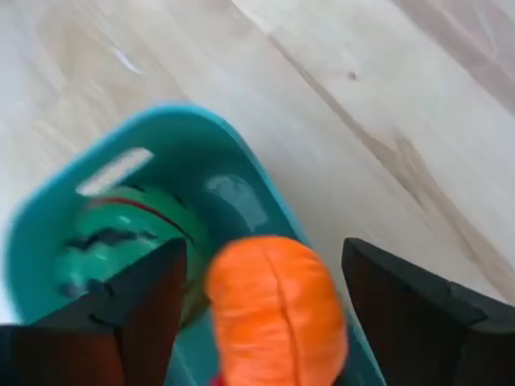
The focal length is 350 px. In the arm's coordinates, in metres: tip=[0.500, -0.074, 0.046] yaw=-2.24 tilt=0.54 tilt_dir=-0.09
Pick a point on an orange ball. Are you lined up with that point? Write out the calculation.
Orange ball: at (271, 293)
Spot straight below the gripper: (267, 256)
Gap right in the image ≈ 0.006 m
Gap up in the image ≈ -0.007 m
Image right, in the arm's axes = (cos(yaw), sin(yaw)) = (cos(-2.24), sin(-2.24)) = (-0.620, -0.784)
Image up, in the arm's axes = (-sin(yaw), cos(yaw)) = (0.784, -0.620)
Move = gap right × image right + gap up × image up = 0.006 × (-0.620, -0.784) + (-0.007) × (0.784, -0.620) = (-0.009, 0.000) m
Goal = tip + move = (0.500, -0.074) + (-0.009, 0.000) = (0.491, -0.074) m
Distance to move = √((-0.009)² + 0.000²) = 0.009 m
Lined up (within 0.02 m)? 0.009 < 0.02, so yes
